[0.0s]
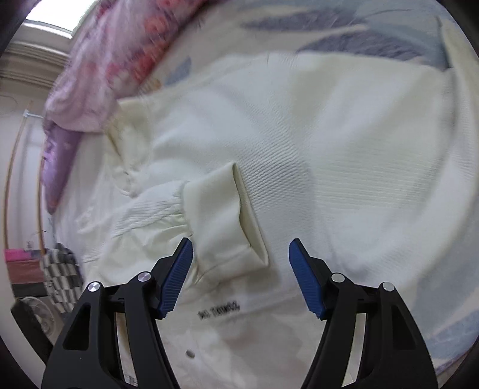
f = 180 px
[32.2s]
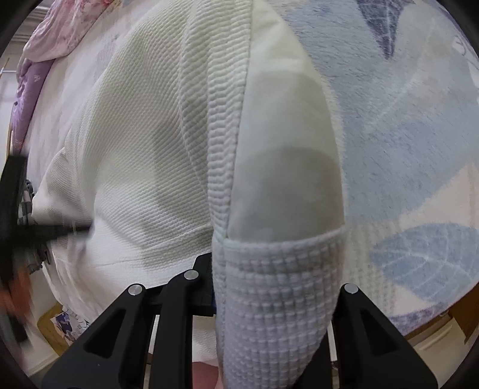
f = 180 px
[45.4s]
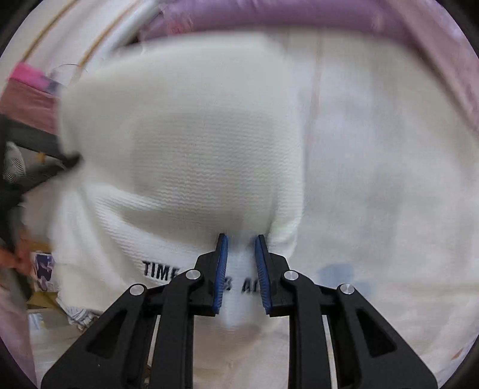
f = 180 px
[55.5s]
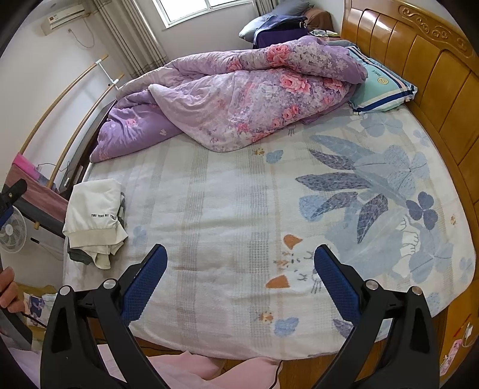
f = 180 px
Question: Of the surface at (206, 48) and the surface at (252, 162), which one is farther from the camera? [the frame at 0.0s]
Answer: The surface at (206, 48)

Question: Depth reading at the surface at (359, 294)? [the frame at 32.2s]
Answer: Roughly 6.1 centimetres

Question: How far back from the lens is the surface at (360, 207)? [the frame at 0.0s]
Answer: Roughly 14.2 centimetres

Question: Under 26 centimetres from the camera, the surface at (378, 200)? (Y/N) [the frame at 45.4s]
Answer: Y

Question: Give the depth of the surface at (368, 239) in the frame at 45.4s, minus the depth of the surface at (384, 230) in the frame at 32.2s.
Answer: 7.2 centimetres

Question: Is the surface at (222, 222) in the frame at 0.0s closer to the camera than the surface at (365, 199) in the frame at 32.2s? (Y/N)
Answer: N

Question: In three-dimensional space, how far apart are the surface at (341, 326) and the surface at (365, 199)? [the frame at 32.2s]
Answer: Roughly 9.4 centimetres

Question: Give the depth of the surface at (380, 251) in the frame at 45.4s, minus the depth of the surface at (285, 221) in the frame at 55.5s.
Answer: -32.6 centimetres

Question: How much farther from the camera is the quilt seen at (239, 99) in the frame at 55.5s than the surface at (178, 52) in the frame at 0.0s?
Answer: 40.1 centimetres

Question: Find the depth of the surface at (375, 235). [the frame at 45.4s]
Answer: Roughly 18.1 centimetres

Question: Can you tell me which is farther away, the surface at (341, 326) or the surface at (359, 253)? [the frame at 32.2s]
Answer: The surface at (359, 253)

